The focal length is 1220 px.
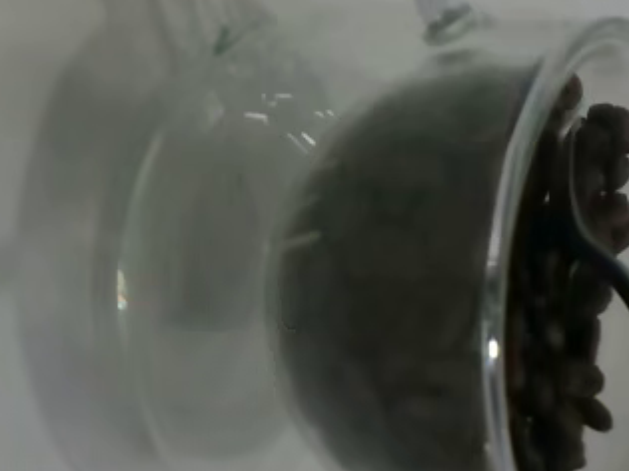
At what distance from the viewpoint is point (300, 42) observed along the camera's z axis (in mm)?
269

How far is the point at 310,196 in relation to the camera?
19.9cm

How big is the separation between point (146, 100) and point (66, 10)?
24 millimetres

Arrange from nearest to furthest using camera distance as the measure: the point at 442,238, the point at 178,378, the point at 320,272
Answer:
the point at 442,238 < the point at 320,272 < the point at 178,378

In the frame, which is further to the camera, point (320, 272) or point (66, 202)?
point (66, 202)

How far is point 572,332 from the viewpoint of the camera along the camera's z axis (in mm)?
211

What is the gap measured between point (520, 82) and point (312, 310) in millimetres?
49

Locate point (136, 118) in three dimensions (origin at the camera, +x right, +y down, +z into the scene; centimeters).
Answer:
(-3.3, -2.1, 22.5)

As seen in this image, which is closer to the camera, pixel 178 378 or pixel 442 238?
pixel 442 238

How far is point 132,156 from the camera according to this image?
0.733ft

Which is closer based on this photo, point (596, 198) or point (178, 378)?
point (596, 198)

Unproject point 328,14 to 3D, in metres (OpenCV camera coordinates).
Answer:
(0.003, -0.050, 0.279)

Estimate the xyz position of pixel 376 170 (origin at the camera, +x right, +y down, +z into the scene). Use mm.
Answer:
(9, -10, 187)

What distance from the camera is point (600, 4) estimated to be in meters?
0.41

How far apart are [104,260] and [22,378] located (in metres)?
0.03

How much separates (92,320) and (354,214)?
0.190 ft

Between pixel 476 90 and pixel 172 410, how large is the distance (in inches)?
3.65

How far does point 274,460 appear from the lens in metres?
0.26

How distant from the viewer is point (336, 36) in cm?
28.1

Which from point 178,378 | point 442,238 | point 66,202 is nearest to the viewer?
point 442,238

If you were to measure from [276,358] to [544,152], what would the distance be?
56mm

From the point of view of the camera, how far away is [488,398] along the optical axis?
0.17 metres

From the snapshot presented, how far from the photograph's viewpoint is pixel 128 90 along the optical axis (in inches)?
8.82
